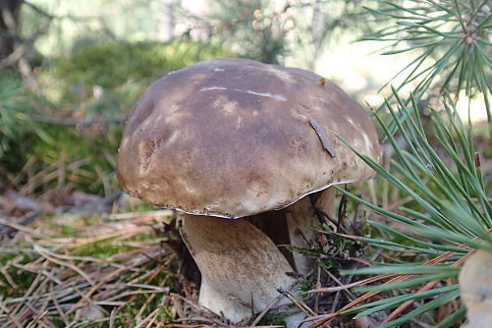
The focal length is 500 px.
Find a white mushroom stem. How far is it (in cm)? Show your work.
Position in the image: (236, 265)
Edges: (187, 214), (277, 304)
Size in pixels = sqrt((277 - 187)^2 + (304 - 214)^2) = 127 px
Real size ≈ 6.1 cm
Distance from the camera = focal length * real size / size in pixels = 500 * 6.1 / 127 = 24.0 cm
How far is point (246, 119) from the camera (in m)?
0.201
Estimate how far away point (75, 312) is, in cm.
27.1
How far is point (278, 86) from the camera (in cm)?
21.7
